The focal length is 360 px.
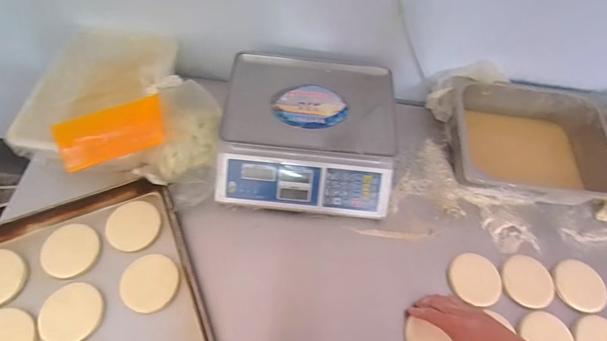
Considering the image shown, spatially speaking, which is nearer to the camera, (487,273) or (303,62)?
(487,273)

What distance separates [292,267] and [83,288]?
374 mm

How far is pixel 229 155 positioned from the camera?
0.67 m

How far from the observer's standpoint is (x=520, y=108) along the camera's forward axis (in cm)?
83.4

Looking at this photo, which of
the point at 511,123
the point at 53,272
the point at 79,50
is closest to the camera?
the point at 53,272

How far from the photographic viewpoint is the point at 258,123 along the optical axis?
687mm

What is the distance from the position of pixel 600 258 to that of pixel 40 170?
1145mm

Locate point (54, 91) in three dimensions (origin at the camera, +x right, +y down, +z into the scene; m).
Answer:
(-0.505, -0.159, 0.730)

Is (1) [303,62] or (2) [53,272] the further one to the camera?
(1) [303,62]

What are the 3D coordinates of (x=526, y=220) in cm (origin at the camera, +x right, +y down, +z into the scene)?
(47.5, 10.7, 76.7)

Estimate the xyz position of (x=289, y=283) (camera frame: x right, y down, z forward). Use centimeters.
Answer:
(-2.8, 22.9, 73.1)

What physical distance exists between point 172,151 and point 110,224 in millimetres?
179

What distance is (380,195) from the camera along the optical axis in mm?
699

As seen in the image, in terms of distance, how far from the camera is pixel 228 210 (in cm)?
71.1

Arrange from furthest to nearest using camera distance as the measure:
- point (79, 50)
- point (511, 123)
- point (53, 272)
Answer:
point (511, 123)
point (79, 50)
point (53, 272)

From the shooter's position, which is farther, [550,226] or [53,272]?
[550,226]

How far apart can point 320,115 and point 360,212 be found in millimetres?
207

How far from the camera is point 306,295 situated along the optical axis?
73.1 centimetres

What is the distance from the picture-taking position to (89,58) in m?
0.76

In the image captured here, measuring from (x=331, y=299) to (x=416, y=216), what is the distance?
0.807ft

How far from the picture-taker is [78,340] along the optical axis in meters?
0.58

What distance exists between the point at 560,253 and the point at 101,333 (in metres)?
0.88

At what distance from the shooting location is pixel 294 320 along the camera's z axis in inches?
28.53
